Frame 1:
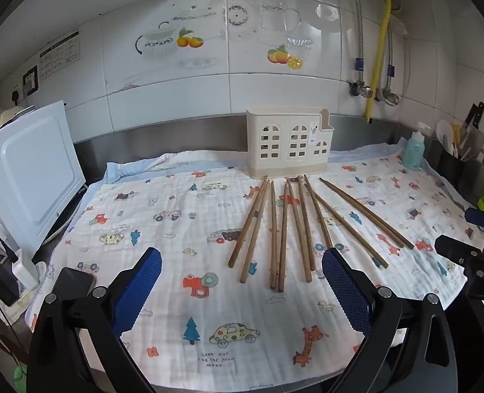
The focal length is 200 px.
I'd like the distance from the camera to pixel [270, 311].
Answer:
Roughly 19.2 centimetres from the viewpoint.
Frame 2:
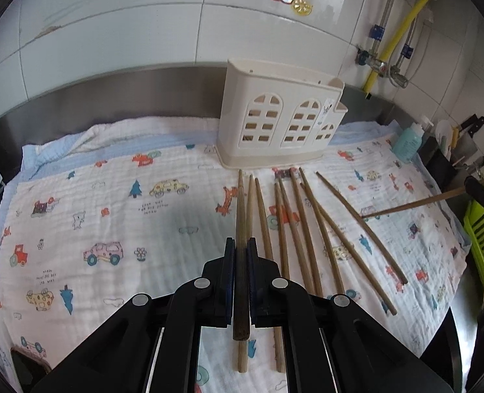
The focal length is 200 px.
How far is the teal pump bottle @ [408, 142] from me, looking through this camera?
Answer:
40.3 centimetres.
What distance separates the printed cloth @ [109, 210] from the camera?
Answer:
The printed cloth @ [109, 210] sits about 20.2 centimetres away.
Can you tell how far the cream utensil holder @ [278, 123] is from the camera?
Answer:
23.7 centimetres.
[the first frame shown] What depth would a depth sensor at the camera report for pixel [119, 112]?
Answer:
The camera is 42.3 centimetres from pixel [119, 112].
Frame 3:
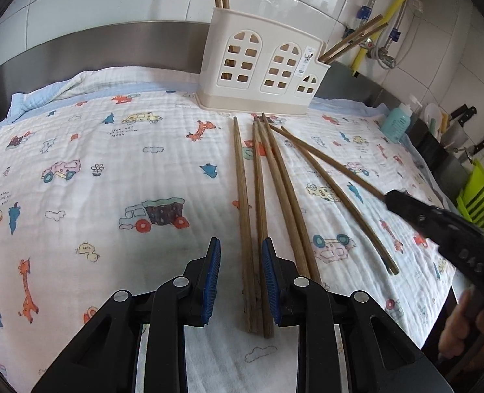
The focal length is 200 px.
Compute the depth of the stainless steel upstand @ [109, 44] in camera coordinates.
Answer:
About 19.9 centimetres.
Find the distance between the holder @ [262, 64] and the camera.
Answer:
I'd estimate 21.6 centimetres.
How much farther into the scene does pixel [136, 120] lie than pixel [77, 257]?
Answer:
That's about 10.4 centimetres.
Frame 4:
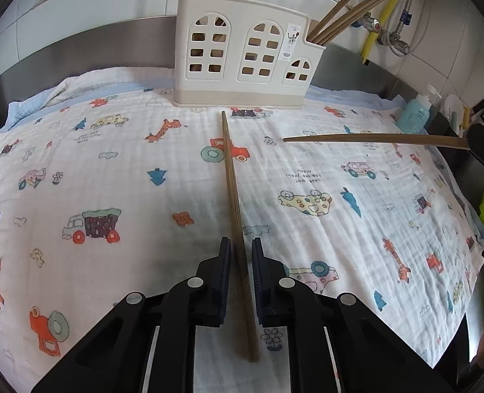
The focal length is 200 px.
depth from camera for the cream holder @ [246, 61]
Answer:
I'd say 19.2 centimetres.
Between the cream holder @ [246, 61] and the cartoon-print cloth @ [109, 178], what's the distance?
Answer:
Roughly 18.9 centimetres.
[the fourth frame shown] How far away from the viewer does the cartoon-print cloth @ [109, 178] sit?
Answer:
It's about 14.1 centimetres away.
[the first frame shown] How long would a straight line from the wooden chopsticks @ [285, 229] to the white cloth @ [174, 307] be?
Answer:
It's about 19.0 centimetres.
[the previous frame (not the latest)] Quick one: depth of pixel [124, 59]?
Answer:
Depth: 23.2 centimetres.
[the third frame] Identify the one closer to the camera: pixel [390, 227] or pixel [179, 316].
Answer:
Pixel [179, 316] is nearer the lens.
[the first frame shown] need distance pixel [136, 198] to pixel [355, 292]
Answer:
Just about 40.4 centimetres.
